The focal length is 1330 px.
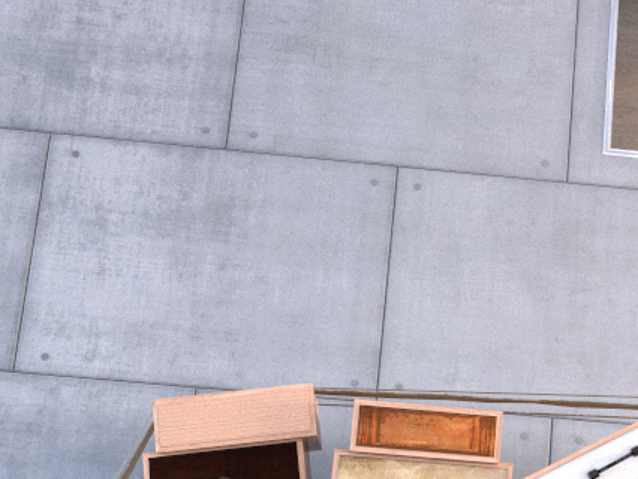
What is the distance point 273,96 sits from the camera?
3949mm

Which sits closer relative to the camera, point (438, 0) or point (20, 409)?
point (20, 409)

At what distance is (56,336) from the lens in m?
3.80

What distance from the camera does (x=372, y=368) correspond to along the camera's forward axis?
12.3ft

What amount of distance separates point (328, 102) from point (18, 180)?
910 mm

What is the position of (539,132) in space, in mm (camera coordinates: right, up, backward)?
(654, 319, -3900)

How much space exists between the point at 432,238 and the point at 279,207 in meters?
0.45

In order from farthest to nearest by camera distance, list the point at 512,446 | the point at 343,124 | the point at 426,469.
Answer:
the point at 343,124 > the point at 512,446 > the point at 426,469

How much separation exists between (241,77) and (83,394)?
3.35ft

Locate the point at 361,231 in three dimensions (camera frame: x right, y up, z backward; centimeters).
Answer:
(12, 2, -384)

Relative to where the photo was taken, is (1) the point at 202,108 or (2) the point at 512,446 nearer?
(2) the point at 512,446

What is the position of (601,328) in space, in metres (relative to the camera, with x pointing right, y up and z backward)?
(0.81, -0.26, -3.75)

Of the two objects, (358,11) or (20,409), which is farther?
(358,11)

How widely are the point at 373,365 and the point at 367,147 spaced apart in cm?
65

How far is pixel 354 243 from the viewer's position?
3835 millimetres

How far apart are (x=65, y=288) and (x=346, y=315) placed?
31.1 inches

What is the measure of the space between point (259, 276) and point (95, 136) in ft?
2.08

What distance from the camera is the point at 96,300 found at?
3.82m

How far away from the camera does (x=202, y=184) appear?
389cm

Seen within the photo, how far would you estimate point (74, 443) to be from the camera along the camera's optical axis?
3722mm

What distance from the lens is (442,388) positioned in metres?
3.73

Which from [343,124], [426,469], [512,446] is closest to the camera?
[426,469]

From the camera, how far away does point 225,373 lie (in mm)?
3756
